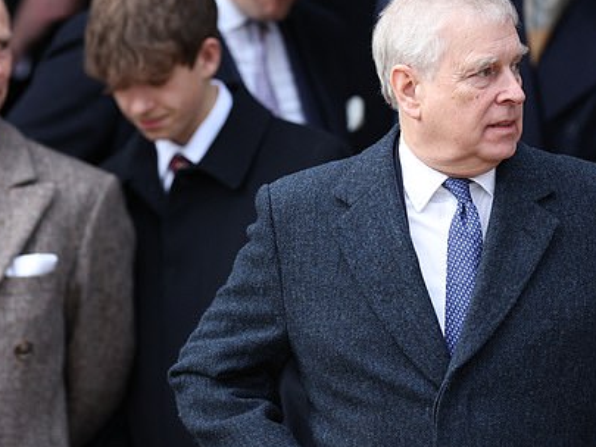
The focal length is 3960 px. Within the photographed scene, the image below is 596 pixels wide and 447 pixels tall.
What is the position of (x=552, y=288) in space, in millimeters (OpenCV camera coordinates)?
(478, 123, 7429)

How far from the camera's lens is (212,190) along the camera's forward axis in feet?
31.7

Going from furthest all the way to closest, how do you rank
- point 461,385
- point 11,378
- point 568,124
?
point 568,124 > point 11,378 > point 461,385

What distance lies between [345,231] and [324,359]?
0.26 meters

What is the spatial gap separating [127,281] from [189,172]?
30cm

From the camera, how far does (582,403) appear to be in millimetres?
7415

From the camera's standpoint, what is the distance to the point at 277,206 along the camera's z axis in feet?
25.5

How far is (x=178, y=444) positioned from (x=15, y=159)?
0.80m

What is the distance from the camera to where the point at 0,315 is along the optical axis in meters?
9.13

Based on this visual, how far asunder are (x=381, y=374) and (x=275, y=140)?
2.40 m

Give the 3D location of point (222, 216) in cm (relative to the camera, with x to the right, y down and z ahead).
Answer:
(-18, -2, 961)

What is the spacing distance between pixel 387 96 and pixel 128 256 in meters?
1.95

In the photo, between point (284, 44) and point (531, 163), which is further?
point (284, 44)

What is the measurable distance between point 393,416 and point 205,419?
0.48 metres

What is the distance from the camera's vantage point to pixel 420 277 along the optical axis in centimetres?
745

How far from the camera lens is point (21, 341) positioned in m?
9.14

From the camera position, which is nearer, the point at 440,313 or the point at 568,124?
the point at 440,313

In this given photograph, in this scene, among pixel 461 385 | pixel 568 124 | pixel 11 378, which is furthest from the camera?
pixel 568 124

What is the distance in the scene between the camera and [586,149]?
11.0m

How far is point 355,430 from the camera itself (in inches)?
292

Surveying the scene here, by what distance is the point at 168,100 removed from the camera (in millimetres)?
9482

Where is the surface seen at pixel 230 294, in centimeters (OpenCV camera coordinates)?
(-13, 14, 778)

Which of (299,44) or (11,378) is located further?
(299,44)
